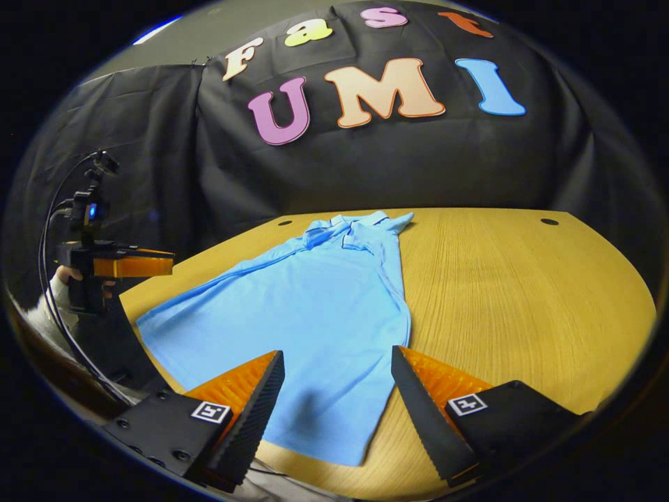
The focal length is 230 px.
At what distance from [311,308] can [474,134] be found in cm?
72.5

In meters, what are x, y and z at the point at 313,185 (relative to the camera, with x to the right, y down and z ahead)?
(-0.078, -0.283, 0.815)

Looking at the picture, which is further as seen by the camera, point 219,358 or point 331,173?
point 331,173

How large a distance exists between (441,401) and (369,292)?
0.213 meters

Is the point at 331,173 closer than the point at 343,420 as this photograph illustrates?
No

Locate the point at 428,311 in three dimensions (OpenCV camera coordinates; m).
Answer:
(0.103, 0.074, 0.219)

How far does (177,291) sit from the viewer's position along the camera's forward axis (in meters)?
0.372

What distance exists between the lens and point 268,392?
3.64 inches

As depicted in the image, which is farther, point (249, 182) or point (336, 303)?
point (249, 182)

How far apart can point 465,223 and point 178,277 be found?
72.7 centimetres

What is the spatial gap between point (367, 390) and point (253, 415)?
4.14 inches

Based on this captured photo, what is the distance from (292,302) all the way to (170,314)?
22.7cm

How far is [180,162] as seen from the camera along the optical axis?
31.26 inches

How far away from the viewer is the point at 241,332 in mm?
236

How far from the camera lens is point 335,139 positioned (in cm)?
69.7

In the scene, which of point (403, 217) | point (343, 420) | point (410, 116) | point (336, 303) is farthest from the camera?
point (410, 116)

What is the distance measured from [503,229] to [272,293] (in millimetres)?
507

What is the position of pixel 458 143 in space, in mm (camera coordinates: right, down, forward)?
(390, -386, 540)

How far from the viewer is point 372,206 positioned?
77.4 centimetres

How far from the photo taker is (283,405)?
0.438 feet

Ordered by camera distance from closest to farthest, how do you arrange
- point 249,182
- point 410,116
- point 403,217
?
point 403,217 → point 410,116 → point 249,182

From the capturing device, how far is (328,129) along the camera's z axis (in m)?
0.684

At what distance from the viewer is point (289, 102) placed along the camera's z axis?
662 mm
